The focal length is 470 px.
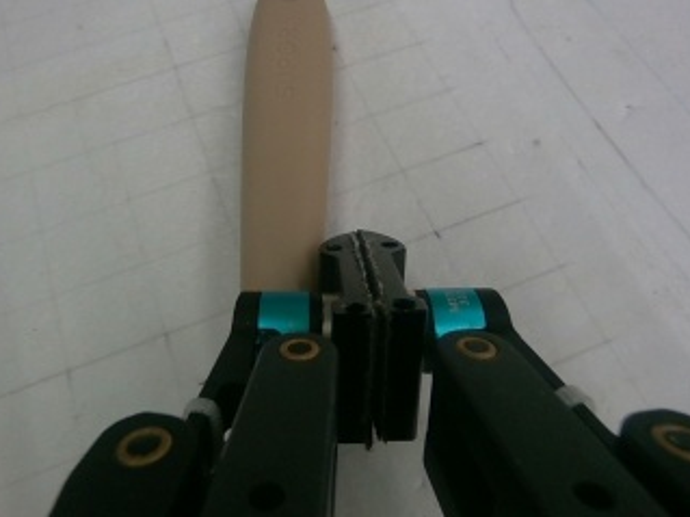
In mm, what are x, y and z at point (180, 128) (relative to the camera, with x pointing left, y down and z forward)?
(47, -37, 130)

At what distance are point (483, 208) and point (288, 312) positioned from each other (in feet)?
0.23

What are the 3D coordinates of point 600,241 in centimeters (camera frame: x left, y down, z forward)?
(-6.3, -0.4, 12.2)

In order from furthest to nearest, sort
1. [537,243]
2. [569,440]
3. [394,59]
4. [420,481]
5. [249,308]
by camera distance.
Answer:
1. [394,59]
2. [537,243]
3. [420,481]
4. [249,308]
5. [569,440]

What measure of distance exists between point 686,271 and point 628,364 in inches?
1.16

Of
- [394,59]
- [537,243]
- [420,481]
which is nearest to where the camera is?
[420,481]

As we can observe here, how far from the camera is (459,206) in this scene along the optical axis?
0.12m

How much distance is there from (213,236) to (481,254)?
0.07 metres

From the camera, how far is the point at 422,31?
0.482 feet

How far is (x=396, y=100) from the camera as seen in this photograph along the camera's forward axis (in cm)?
13.6

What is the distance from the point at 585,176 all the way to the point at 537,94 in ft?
0.09

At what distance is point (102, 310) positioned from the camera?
0.11 m

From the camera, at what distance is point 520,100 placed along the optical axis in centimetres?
13.8

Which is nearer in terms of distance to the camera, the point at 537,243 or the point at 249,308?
the point at 249,308

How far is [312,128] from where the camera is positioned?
11.8 centimetres

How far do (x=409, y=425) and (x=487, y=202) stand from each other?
69 mm

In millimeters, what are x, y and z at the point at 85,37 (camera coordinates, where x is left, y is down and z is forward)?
(82, -70, 142)

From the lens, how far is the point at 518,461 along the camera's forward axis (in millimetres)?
50

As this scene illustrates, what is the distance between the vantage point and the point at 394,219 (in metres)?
0.12

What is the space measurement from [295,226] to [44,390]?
69mm

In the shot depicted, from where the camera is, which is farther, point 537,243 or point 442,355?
point 537,243

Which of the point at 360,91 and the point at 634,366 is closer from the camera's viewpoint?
the point at 634,366

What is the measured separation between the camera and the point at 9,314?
0.357ft
